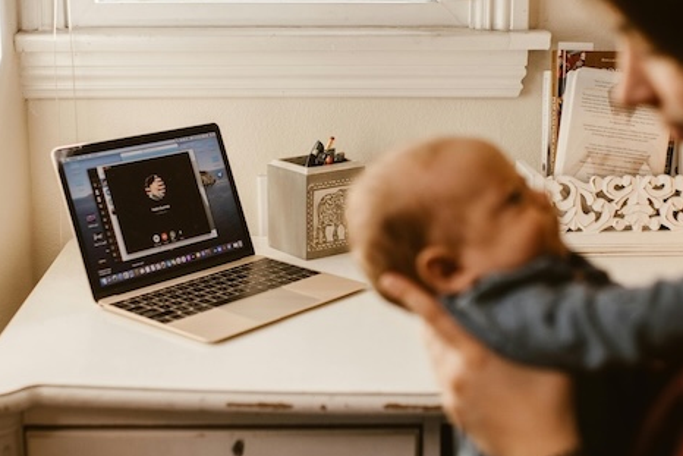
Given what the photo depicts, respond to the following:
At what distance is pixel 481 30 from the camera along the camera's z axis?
1778 mm

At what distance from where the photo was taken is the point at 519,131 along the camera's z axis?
184 cm

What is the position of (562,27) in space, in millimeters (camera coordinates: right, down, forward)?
(382, -348, 1805)

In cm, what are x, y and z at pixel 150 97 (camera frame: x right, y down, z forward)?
(-33, -23, 180)

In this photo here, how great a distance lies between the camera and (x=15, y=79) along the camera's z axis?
176cm

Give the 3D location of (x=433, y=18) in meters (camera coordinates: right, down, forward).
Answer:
(0.16, -0.36, 1.81)

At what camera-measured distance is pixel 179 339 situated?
1328 mm

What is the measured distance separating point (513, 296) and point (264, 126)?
1.03m

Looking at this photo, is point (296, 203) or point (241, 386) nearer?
point (241, 386)

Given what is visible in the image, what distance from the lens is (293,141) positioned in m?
1.84

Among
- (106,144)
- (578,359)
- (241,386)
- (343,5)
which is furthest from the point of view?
(343,5)

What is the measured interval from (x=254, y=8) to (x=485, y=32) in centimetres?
40

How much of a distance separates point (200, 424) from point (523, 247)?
0.49 metres

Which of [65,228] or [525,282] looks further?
[65,228]

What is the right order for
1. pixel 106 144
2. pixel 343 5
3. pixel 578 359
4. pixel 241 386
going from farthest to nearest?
1. pixel 343 5
2. pixel 106 144
3. pixel 241 386
4. pixel 578 359

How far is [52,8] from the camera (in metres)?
1.77

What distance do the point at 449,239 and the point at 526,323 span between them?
0.15 metres

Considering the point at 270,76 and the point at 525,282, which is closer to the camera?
the point at 525,282

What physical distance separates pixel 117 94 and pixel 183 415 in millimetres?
756

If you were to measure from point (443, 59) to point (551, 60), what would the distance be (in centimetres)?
18

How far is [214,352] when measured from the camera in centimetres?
128

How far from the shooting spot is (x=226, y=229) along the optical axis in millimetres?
1647

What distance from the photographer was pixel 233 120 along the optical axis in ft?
5.98
